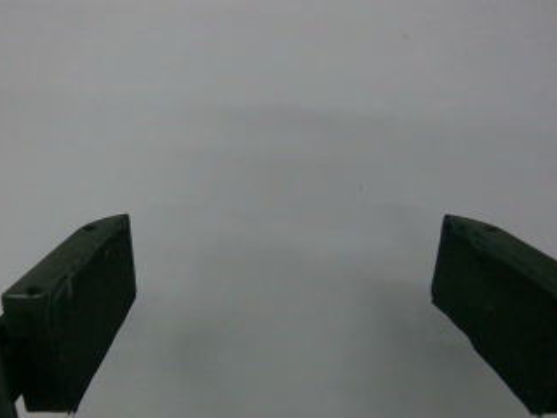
Where along the depth axis is pixel 439,136, counting from the camera, in centimetres? Digits only.
Answer:
15.2
Is pixel 9,121 more in the foreground than pixel 208,246? Answer yes or no.
Answer:
No.
Calculate the distance from pixel 317,235 to pixel 9,121. Give it in centimetres. Digits only.
Answer:
13.9
Estimate the camera's range to pixel 169,300. Give it in centimetres. Digits only.
Answer:
11.7
please estimate depth for pixel 164,265
Give it in centimetres. Digits only.
Answer:
12.3
Depth to pixel 73,101, please. Give it in centimetres. Digits only.
Answer:
15.9
